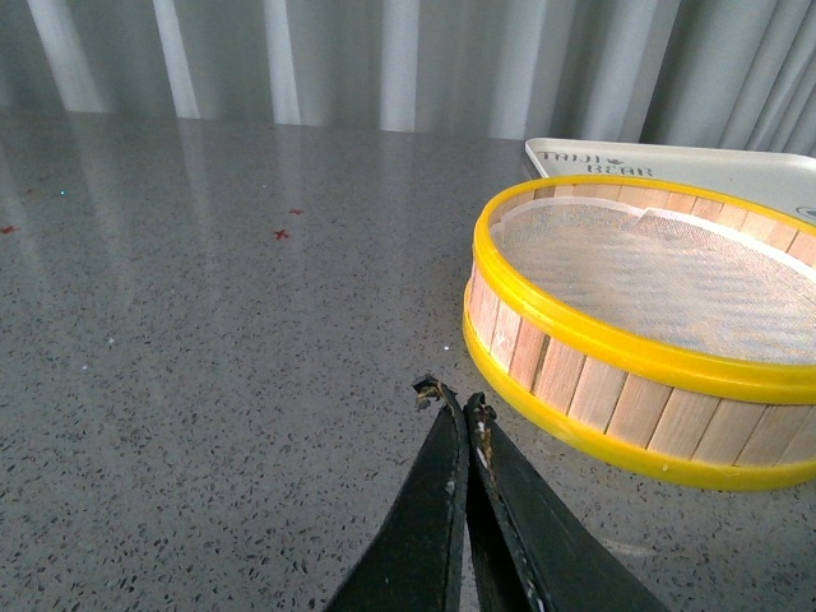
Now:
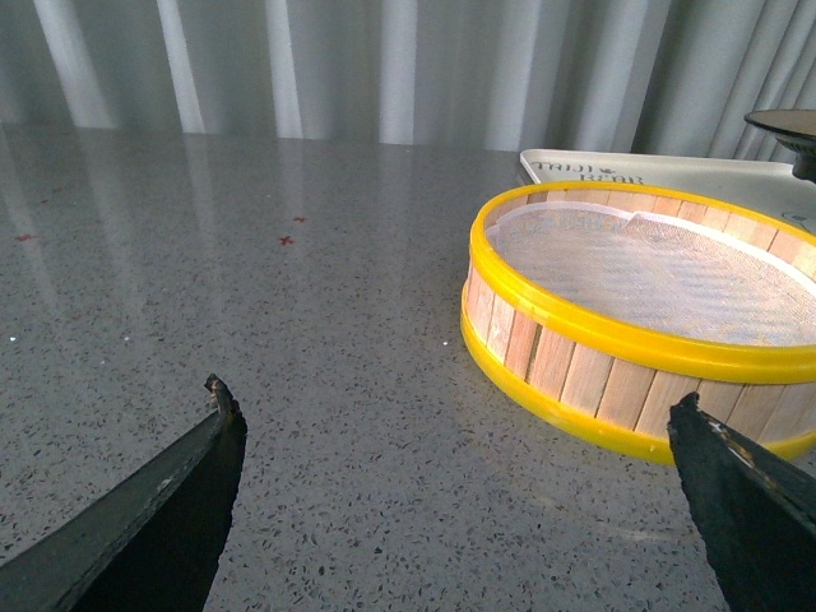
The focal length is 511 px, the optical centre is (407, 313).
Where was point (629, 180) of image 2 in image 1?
[637, 171]
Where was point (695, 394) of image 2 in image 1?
[714, 414]
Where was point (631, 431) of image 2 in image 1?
[643, 449]
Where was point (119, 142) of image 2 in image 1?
[110, 127]
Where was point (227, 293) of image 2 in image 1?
[218, 292]
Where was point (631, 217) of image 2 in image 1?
[642, 214]
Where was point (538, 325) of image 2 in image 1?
[546, 335]
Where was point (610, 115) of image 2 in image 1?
[618, 103]
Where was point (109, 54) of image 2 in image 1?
[99, 35]
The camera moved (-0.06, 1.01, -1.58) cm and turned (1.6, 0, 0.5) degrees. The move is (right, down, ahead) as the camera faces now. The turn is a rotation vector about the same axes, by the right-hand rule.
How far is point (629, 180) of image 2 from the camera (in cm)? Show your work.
Match in image 1: (637, 171)
Lens distortion: small
Without the rotation = (637, 171) rotated by (-1.6, 0, -0.5) degrees = (634, 184)
Disparity in x = 634 - 629 = 5 px, too small to triangulate
Depth by eye ≈ 65.0 cm
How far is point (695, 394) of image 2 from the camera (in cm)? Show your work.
Match in image 1: (714, 414)
Lens distortion: small
Without the rotation = (714, 414) rotated by (-1.6, 0, -0.5) degrees = (717, 426)
Disparity in y = 426 - 394 = 32 px
Pixels from centre = 426 - 313 = 113 px
Depth = (focal length * move down - pixels from centre * move ahead) / disparity = (511 * 1.01 - 113 * (-1.58)) / 32 = (516.11 - (-178.54)) / 32 = 694.65 / 32 = 21.7 cm
